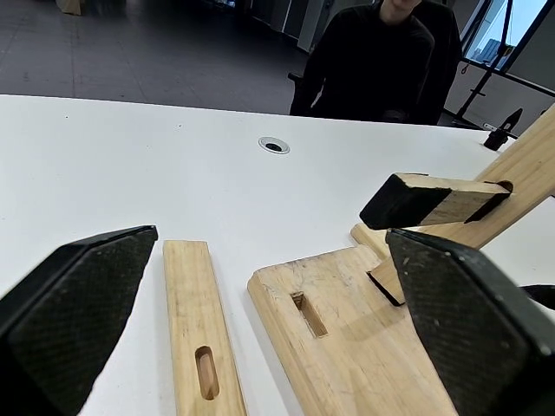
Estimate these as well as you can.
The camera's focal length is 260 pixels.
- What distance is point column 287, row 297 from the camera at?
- 0.205 m
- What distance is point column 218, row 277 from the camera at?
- 0.238 m
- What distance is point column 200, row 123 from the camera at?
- 0.450 m
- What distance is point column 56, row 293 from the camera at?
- 0.055 m
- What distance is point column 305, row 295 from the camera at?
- 0.212 m
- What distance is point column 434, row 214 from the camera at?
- 0.155 m
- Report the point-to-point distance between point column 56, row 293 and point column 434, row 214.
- 0.172 m
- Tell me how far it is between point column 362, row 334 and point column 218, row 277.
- 0.129 m
